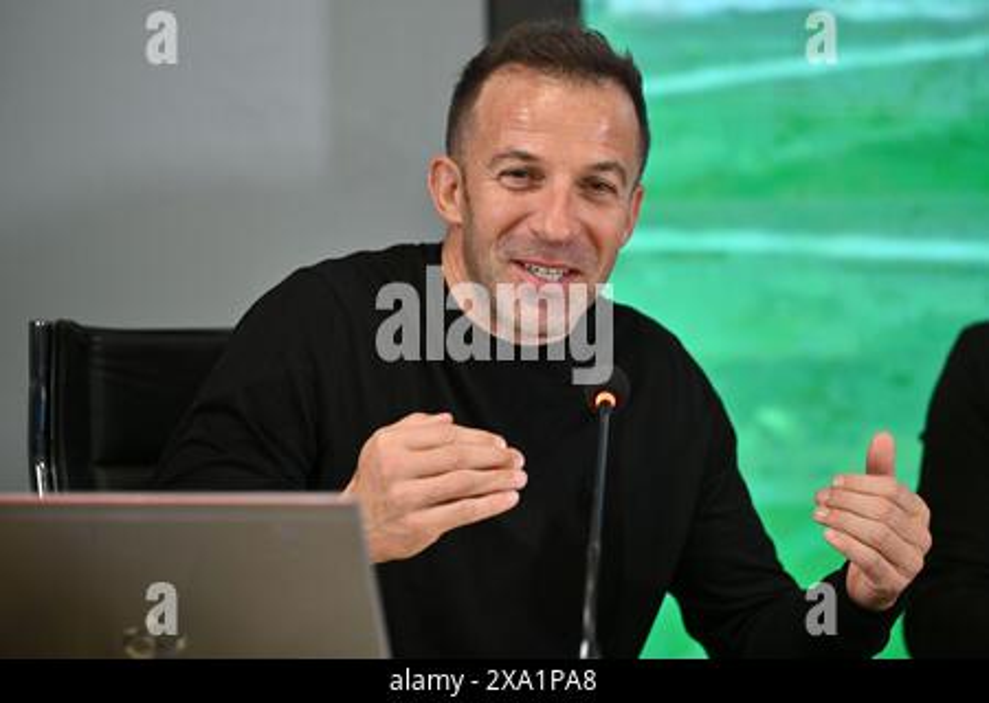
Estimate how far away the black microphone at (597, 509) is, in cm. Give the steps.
Opposite edges: (611, 375), (582, 658)
Physical size parallel to the image plane: about 18.2 cm
Apparent size = sqrt((611 - 582)^2 + (658 - 375)^2) = 284 px
Focal length: about 3070 px
Distance from the camera = focal length * physical size / apparent size = 3070 * 18.2 / 284 = 196.7 cm
